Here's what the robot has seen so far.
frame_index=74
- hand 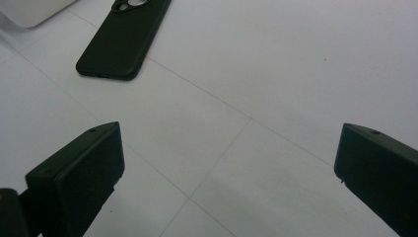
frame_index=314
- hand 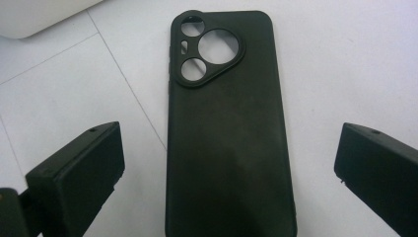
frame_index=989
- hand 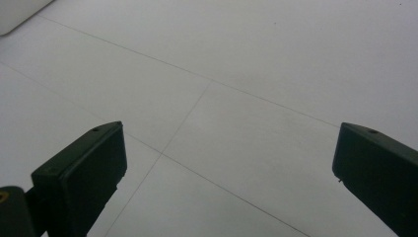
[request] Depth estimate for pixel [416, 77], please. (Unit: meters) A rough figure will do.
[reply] Around 0.20m.
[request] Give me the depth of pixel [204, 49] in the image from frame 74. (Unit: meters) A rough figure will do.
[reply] Around 0.26m.
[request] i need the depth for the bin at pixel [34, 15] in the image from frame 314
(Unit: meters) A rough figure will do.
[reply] Around 0.16m.
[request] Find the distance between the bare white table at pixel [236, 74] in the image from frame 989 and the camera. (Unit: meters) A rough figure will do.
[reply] Around 0.23m.
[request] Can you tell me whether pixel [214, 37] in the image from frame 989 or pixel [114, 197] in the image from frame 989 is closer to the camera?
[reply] Pixel [114, 197] in the image from frame 989.
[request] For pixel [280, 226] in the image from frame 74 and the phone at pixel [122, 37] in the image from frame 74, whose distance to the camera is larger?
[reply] The phone at pixel [122, 37] in the image from frame 74.
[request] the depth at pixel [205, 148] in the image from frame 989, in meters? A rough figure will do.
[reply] Around 0.19m.
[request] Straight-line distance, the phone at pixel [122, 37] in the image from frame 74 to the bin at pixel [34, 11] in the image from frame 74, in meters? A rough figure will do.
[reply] Around 0.14m.
